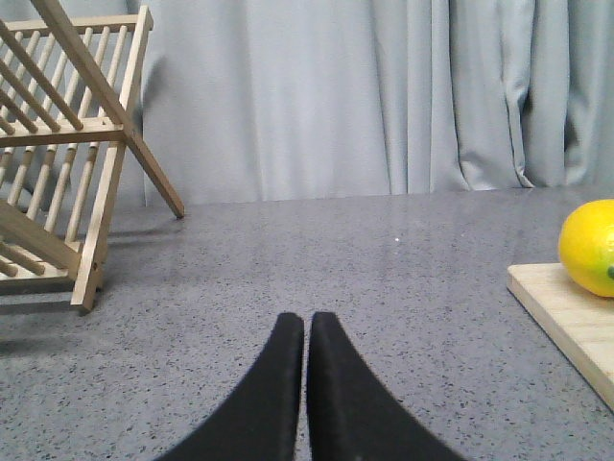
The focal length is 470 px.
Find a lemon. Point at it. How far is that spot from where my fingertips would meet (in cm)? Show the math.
Where the fingertips would meet: pixel (305, 345), depth ≈ 11.6 cm
Lemon: pixel (592, 246), depth ≈ 31.2 cm
Forward = object depth − fingertip depth = 31.2 − 11.6 = 19.6 cm
Right of the fingertips ≈ 18.6 cm
Down from the fingertips ≈ -1.0 cm
Distance = √(forward² + right² + down²) = √(19.6² + 18.6² + (-1.0)²) = 27.0 cm
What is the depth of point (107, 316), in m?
0.392
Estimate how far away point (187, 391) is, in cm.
29.0
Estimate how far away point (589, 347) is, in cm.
27.6
